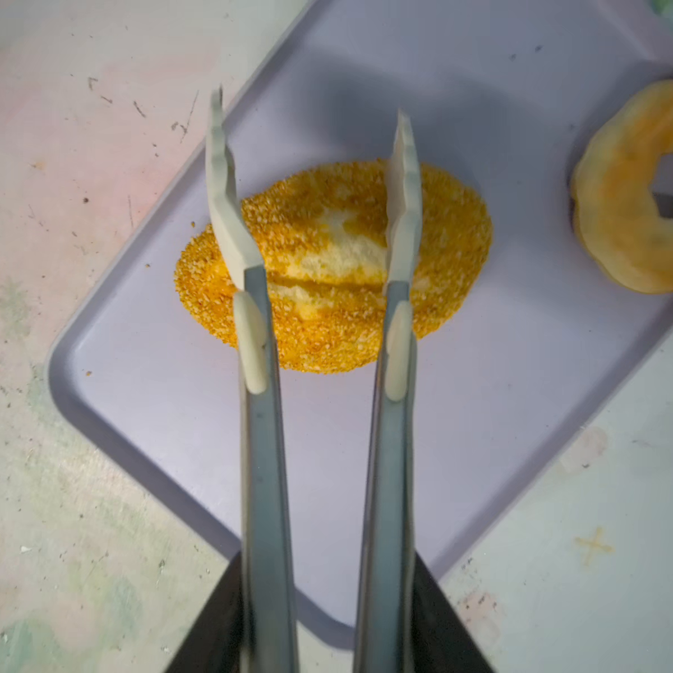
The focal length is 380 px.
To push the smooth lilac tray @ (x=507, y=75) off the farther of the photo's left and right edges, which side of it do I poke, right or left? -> right
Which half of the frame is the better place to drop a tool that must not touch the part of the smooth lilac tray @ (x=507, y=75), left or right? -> left
